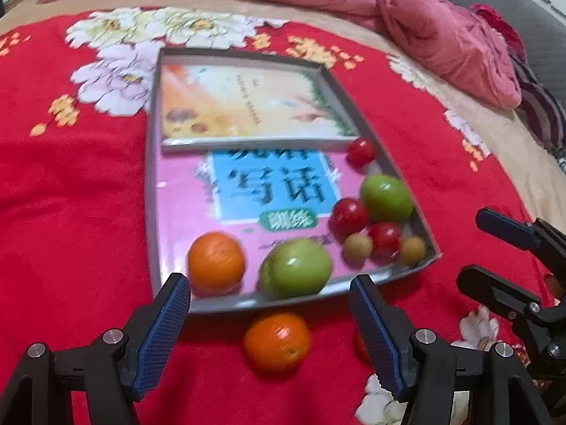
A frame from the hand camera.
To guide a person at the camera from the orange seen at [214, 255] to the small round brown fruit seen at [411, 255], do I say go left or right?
right

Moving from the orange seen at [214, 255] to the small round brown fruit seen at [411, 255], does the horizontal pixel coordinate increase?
yes

